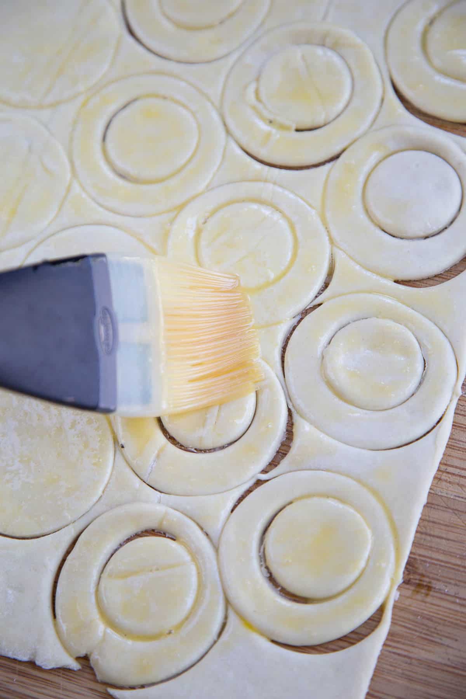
A gripper closing on the cut dough scrap located at column 121, row 643 needs an opening of about 58 mm.
The camera depth at the brush bristles is 305 mm.
A straight line from the cut dough scrap located at column 121, row 643 to the brush bristles located at column 207, row 337 would be 101 mm long.
